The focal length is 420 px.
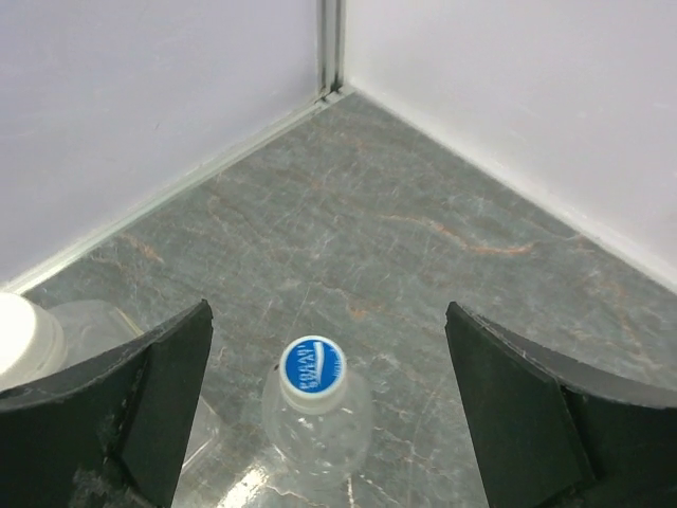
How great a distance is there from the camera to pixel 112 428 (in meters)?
0.08

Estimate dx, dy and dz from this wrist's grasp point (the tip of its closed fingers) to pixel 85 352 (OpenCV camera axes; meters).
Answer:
(-0.118, 0.026, 0.046)

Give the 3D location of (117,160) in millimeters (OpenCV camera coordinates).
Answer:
(-266, -115, 499)

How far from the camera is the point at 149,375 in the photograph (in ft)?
0.32

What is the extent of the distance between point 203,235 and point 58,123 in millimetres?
184

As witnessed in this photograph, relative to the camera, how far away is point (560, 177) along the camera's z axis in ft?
1.62

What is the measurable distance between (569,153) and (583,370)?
462mm

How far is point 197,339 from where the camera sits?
131 millimetres

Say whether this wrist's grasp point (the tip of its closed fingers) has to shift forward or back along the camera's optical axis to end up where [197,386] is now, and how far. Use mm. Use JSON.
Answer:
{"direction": "back", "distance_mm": 20}

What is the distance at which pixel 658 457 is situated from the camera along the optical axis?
5.5cm

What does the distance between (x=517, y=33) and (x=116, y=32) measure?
413 millimetres

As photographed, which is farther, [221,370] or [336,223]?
[336,223]

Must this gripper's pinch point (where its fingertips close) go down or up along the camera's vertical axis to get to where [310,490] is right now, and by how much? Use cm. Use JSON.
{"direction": "down", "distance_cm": 17.1}

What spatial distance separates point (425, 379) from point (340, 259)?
155 millimetres

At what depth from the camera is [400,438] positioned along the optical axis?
0.36 m

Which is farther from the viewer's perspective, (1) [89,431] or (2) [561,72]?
(2) [561,72]

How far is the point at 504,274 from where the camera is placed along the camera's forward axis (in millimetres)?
452

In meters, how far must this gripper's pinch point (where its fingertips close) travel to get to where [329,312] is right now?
0.28

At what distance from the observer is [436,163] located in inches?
21.52

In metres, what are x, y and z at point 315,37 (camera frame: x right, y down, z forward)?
(-0.031, -0.321, 0.607)

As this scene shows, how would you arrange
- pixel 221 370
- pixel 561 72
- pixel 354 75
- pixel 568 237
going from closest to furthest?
1. pixel 221 370
2. pixel 561 72
3. pixel 568 237
4. pixel 354 75

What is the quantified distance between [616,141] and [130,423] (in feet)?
1.64

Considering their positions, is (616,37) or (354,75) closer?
(616,37)

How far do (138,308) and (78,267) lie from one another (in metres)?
0.09

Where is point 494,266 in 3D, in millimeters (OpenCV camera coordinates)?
(175, 13, 458)

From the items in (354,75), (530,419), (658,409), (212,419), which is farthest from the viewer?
(354,75)

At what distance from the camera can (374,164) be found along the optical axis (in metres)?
0.54
